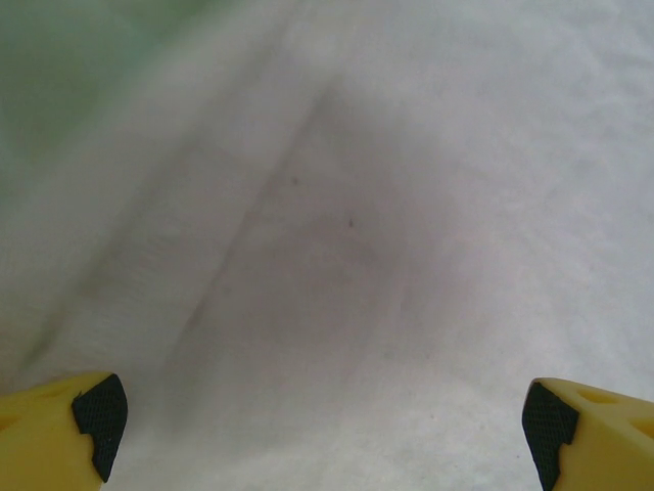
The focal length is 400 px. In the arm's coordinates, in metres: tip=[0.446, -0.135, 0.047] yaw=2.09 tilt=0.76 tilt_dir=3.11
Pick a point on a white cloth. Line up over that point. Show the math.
White cloth: at (399, 229)
Going straight down, the gripper lands at: (278, 378)
Gap right in the image ≈ 0.044 m
Gap up in the image ≈ 0.050 m
Image right, in the arm's axes = (cos(yaw), sin(yaw)) = (cos(2.09), sin(2.09)) = (-0.496, 0.868)
Image up, in the arm's axes = (-sin(yaw), cos(yaw)) = (-0.868, -0.496)
Move = gap right · image right + gap up · image up = 0.044 · (-0.496, 0.868) + 0.050 · (-0.868, -0.496) = (-0.065, 0.013) m
Goal = tip + move = (0.446, -0.135) + (-0.065, 0.013) = (0.381, -0.122) m
Length of the move = √((-0.065)² + 0.013²) = 0.066 m
Lined up to begin with (within 0.02 m)? 0.066 ≥ 0.02, so no
